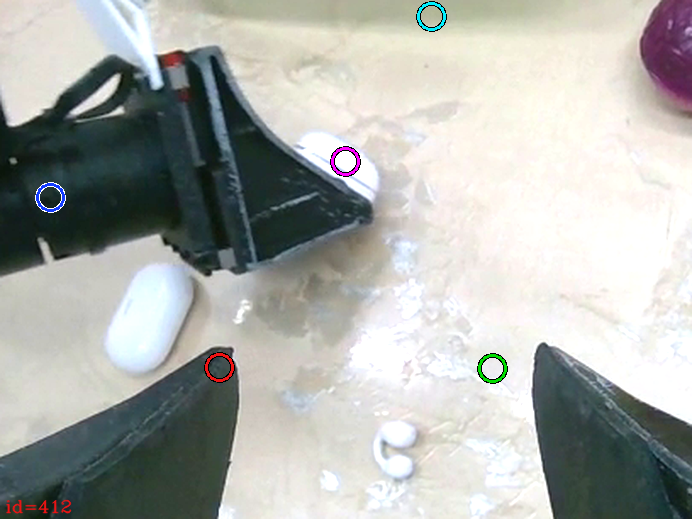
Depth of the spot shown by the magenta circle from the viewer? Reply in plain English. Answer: Close to 36.9 cm.
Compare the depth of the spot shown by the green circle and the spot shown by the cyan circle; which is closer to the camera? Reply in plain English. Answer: The spot shown by the green circle is in front.
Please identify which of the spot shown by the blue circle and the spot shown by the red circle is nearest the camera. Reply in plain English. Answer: The spot shown by the red circle is in front.
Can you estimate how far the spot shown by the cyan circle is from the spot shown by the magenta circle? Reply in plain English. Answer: Roughly 13.3 cm in a straight line.
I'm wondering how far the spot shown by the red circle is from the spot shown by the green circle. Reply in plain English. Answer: About 22.7 cm, straight-line.
